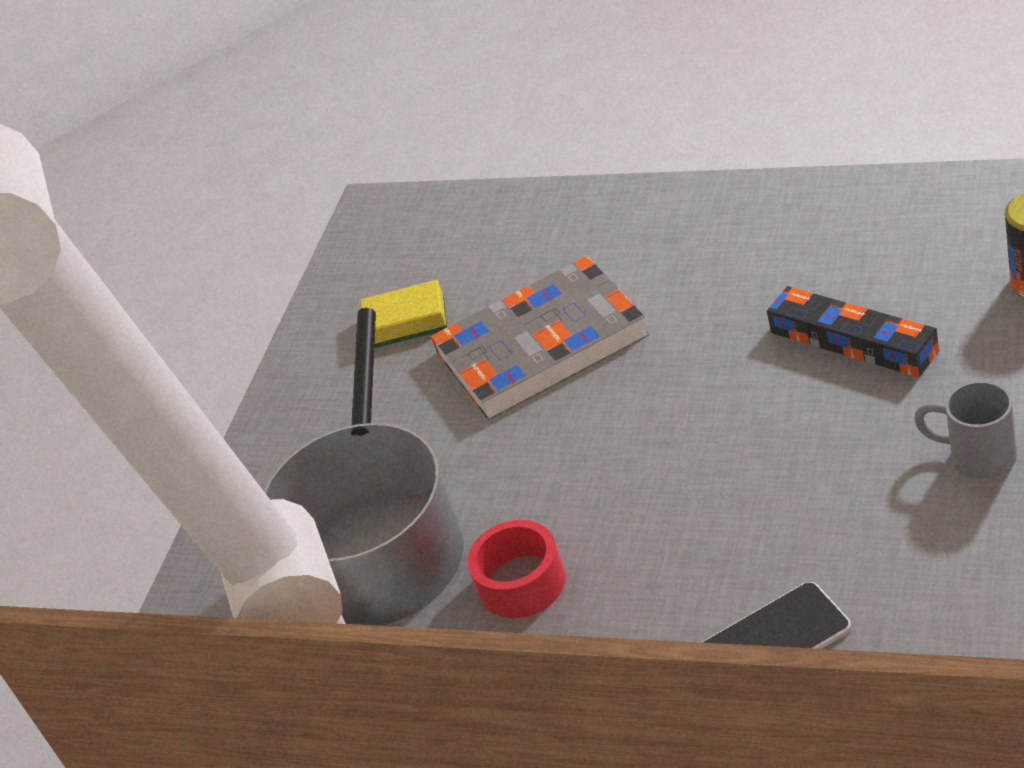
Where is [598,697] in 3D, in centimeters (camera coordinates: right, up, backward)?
(7.6, -27.6, -162.7)

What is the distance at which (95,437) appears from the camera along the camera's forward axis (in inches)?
142.45

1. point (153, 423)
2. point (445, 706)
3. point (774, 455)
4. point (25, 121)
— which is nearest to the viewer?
point (153, 423)

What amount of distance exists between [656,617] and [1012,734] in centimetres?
46.8

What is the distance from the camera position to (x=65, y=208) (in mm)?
4242

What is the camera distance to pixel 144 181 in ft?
13.921

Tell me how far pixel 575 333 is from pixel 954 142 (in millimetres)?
1684

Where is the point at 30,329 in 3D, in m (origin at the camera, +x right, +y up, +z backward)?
(-0.392, 0.044, -1.504)

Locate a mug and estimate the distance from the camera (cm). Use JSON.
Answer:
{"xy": [976, 428], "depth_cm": 187.7}

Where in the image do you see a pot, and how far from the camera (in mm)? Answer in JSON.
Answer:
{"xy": [374, 504], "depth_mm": 2115}

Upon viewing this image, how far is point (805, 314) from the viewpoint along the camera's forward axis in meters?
2.120

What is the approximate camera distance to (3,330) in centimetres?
395.4

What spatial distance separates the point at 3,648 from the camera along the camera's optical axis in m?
1.826

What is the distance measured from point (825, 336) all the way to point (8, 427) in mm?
2111

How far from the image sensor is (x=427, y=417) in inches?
86.86

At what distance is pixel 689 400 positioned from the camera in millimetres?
2118

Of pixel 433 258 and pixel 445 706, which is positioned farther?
pixel 433 258

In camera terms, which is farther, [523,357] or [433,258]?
[433,258]

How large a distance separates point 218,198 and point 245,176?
8.5 centimetres
